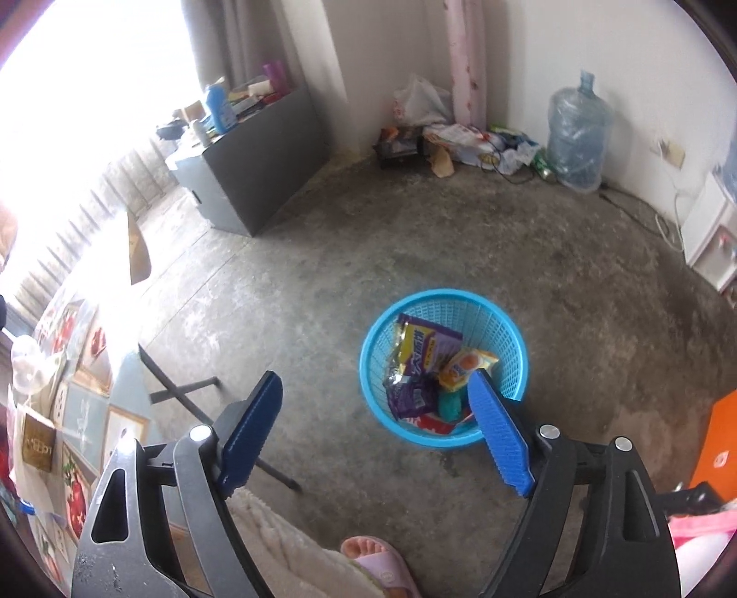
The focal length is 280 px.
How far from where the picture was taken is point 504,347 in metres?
0.431

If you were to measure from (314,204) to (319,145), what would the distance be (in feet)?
1.129

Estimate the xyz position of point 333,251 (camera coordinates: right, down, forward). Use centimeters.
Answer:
(-13.3, -16.5, 86.2)

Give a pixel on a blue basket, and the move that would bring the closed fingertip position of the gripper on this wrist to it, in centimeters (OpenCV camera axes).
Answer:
(510, 364), offset (21.3, 5.9, 28.3)

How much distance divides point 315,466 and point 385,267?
1.795ft

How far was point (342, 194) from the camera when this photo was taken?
1.028 metres

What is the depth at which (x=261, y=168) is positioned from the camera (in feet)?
2.954

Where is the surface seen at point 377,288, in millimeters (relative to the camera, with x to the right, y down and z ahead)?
(3, -42, 757)

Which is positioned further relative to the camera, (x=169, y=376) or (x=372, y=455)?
(x=169, y=376)

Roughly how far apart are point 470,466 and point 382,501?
0.620 feet

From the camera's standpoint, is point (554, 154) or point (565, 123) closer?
point (565, 123)

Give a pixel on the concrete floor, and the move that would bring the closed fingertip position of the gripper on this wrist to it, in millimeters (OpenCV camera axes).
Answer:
(322, 276), offset (-159, -118, 685)

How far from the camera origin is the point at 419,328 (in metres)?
0.433

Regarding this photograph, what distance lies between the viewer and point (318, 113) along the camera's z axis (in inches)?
42.44

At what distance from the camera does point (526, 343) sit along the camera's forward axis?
0.596 metres

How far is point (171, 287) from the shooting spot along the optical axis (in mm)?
951

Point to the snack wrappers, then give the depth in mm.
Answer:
(426, 352), 457 mm

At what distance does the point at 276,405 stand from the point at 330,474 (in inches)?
20.71

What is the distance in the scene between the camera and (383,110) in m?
1.062

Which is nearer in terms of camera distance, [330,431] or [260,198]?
[330,431]
